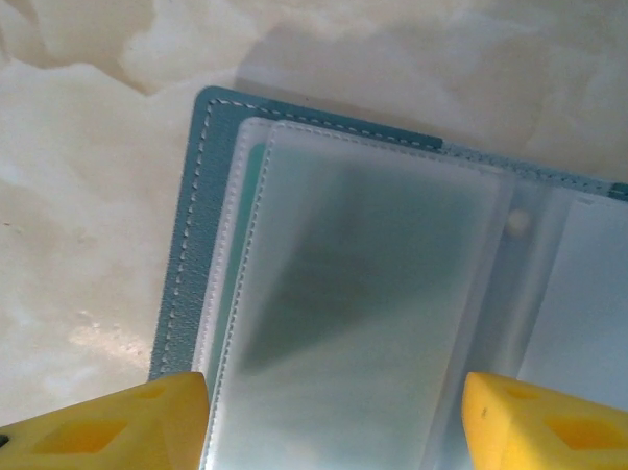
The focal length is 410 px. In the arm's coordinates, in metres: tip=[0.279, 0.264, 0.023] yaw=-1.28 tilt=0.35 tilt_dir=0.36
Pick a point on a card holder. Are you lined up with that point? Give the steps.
Card holder: pixel (383, 263)
Going straight down, the gripper lands at: (337, 380)
Offset right in the image ≈ 0.011 m
Offset up in the image ≈ 0.029 m
Image right, in the arm's axes = (cos(yaw), sin(yaw)) = (cos(-1.28), sin(-1.28)) = (0.287, -0.958)
Image up, in the arm's axes = (-sin(yaw), cos(yaw)) = (0.958, 0.287)
Move = offset right × image right + offset up × image up = 0.011 × (0.287, -0.958) + 0.029 × (0.958, 0.287) = (0.031, -0.002) m
New position = tip + move = (0.279, 0.264) + (0.031, -0.002) = (0.310, 0.262) m
Length of the move = √(0.031² + (-0.002)²) = 0.031 m
Lined up (within 0.02 m)? 0.031 ≥ 0.02, so no
